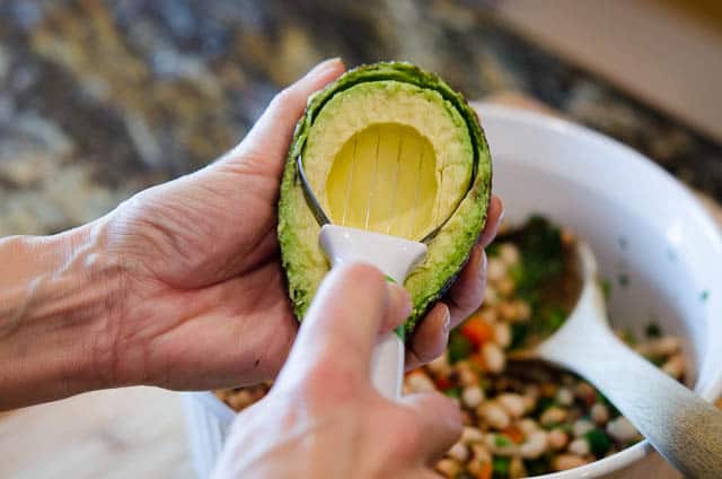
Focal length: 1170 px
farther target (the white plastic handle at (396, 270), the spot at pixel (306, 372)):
The white plastic handle at (396, 270)
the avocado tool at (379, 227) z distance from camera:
0.499 metres
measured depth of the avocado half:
0.485 metres
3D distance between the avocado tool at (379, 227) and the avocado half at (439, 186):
0.033 metres
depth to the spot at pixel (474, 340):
0.621 metres
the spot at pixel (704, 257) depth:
0.571 metres
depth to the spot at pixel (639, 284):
0.635 metres
